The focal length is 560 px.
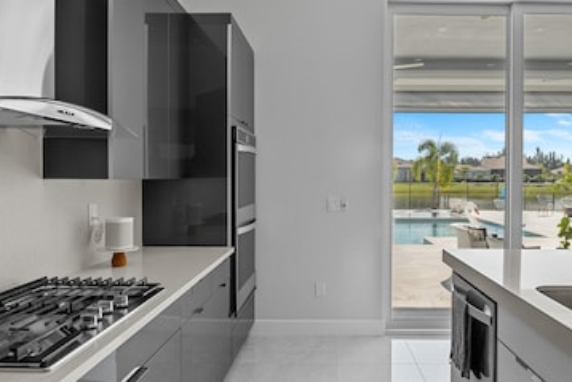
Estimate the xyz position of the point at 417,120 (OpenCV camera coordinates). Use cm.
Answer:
(108, -58, 451)

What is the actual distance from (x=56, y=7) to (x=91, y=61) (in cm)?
22

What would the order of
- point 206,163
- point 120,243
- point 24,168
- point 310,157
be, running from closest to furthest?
point 24,168, point 120,243, point 206,163, point 310,157

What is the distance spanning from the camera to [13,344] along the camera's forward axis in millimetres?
1448

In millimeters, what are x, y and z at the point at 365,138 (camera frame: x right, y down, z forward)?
(632, -419, 4393)

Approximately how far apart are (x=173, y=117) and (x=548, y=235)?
319 cm

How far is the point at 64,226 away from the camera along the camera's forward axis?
8.65 ft

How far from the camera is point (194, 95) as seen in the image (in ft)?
11.4

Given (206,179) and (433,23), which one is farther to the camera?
(433,23)

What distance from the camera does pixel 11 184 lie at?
7.20ft

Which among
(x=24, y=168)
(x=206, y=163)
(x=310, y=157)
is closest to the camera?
(x=24, y=168)

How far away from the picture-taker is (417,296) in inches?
179

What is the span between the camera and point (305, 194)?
4.41 meters

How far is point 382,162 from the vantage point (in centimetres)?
441

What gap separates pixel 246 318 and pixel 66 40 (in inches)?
98.1

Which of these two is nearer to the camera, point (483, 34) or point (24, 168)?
point (24, 168)

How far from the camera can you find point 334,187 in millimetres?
4410

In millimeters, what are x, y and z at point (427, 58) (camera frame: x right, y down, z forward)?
(1163, -1088, 4497)

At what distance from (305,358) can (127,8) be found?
8.35ft

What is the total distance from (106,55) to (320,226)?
256 cm

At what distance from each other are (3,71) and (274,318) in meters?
3.31

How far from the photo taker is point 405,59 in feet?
14.7

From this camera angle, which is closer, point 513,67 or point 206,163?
point 206,163
